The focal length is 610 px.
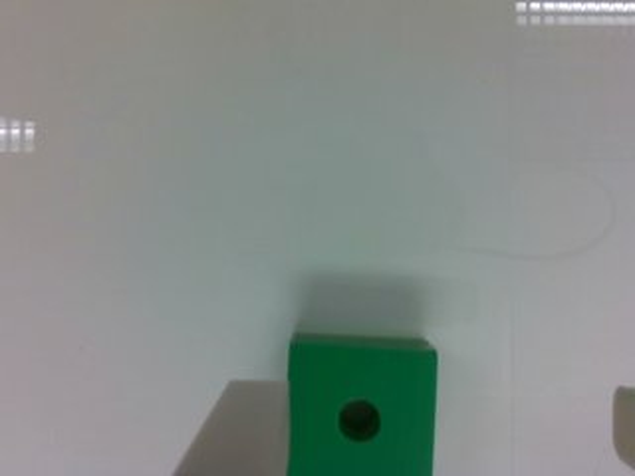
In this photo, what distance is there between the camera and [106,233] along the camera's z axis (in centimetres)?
27.2

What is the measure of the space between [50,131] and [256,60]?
9.7 cm

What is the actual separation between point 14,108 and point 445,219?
198mm

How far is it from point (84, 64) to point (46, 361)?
0.133 metres

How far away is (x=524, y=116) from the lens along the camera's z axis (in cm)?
27.3

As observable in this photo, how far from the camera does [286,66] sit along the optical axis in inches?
10.75

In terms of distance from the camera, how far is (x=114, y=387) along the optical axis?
27.1 centimetres

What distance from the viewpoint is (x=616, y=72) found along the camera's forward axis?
0.896ft

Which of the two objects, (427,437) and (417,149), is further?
(417,149)

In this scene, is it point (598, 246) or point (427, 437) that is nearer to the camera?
point (427, 437)

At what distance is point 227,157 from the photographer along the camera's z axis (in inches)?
10.72

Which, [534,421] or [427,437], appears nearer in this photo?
[427,437]

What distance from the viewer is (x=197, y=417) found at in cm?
27.1

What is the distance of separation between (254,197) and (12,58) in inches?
4.89

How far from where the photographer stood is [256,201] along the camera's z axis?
27.2cm

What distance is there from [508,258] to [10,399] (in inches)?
9.02

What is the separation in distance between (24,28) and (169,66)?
67 mm

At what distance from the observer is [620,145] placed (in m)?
0.272

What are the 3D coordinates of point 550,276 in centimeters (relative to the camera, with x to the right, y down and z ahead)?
(10.3, 1.8, 27.1)

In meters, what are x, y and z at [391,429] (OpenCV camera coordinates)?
(0.029, 0.075, 0.239)

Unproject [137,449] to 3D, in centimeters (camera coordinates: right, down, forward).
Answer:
(-8.0, 9.4, 27.1)
